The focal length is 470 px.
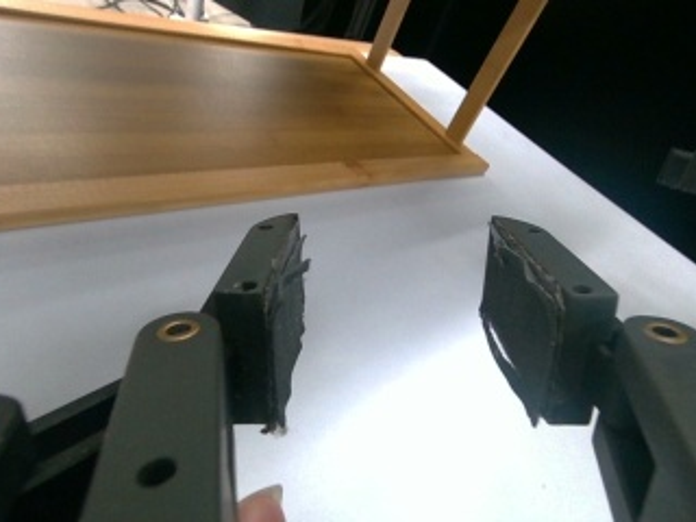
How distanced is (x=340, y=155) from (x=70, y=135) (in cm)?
17.6

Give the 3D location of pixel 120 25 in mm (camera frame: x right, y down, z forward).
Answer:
(-176, -184, 369)

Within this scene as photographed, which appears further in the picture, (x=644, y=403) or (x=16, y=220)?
(x=16, y=220)

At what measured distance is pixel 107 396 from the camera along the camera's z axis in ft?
0.243

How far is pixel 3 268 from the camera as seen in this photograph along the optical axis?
0.193 metres

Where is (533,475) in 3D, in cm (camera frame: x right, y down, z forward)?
(8.7, 10.0, 21.6)

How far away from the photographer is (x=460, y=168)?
16.39 inches

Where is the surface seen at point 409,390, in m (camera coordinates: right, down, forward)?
(0.030, 0.062, 0.225)

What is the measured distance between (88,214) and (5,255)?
3.9 centimetres

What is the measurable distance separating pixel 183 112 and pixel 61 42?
97mm

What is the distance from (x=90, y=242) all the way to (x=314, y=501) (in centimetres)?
15.0

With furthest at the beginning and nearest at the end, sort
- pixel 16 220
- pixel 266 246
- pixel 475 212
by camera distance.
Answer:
pixel 475 212 > pixel 16 220 > pixel 266 246

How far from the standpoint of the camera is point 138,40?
0.367m

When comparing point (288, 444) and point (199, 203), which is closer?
point (288, 444)

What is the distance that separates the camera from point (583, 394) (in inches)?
3.09

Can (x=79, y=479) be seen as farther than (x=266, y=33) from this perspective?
No

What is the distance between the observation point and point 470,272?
31.9cm

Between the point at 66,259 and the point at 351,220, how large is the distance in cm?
16.3

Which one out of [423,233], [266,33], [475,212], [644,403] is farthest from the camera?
[266,33]

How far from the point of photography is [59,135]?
25.6 centimetres

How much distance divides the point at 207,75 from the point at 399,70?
28.2 centimetres

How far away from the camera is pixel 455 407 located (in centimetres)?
22.7

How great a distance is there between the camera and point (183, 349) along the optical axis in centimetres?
7.1
